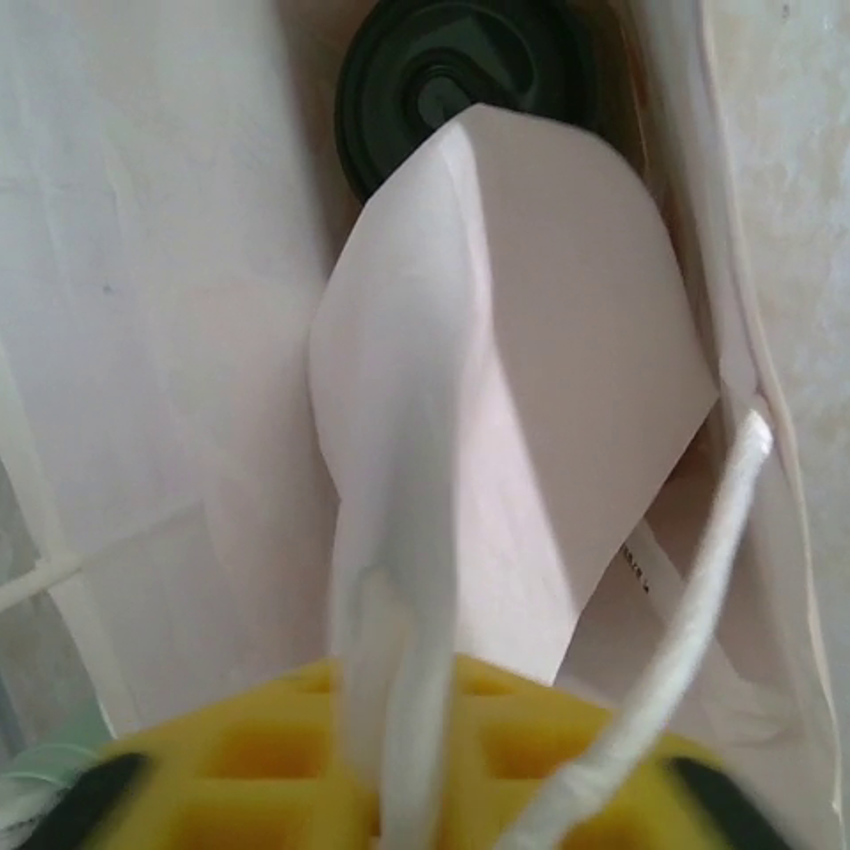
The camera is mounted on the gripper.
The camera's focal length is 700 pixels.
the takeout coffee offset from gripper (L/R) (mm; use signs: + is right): +15
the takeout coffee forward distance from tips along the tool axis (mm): 169
